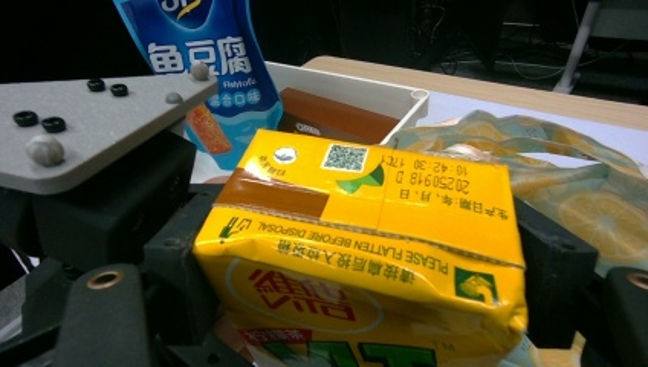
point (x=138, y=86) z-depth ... 9.5 cm
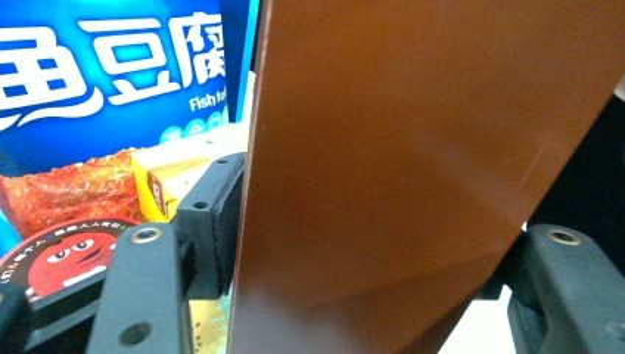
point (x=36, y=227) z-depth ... 14.8 cm
